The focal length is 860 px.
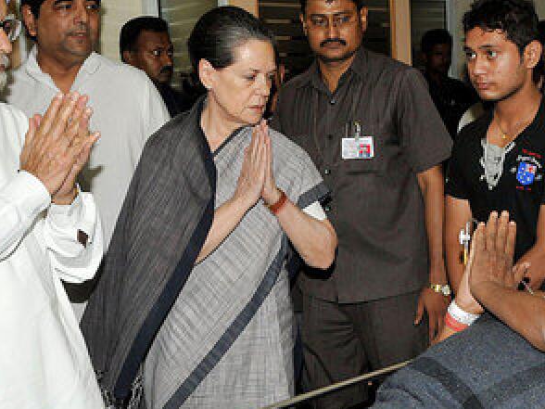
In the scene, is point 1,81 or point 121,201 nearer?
point 1,81

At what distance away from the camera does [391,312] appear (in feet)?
10.7

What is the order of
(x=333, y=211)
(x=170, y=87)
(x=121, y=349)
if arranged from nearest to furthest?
(x=121, y=349) → (x=333, y=211) → (x=170, y=87)

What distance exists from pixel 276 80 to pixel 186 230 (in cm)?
209

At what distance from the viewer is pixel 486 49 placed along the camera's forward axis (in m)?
2.89

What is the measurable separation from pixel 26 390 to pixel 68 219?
44 cm

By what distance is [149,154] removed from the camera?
8.83 feet

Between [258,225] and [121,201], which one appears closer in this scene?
[258,225]

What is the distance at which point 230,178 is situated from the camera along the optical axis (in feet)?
8.56

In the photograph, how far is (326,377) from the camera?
3.35 metres

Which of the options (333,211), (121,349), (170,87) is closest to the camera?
(121,349)

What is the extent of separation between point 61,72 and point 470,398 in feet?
7.49

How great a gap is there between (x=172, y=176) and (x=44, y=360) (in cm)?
79

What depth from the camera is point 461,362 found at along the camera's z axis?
6.78 ft

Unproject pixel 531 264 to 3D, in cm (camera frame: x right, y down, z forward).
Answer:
(81, 19, 268)

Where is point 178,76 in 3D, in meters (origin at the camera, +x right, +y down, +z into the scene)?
(-0.60, -0.81, 5.51)

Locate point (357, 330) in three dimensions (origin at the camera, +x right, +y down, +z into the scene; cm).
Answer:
(33, 49, 333)

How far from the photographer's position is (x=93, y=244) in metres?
2.22

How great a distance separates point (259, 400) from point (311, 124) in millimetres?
1258

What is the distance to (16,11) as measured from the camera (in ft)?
14.5

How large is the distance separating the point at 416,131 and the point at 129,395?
1.45m

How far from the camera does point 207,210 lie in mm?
2505

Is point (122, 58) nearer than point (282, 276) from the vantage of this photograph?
No
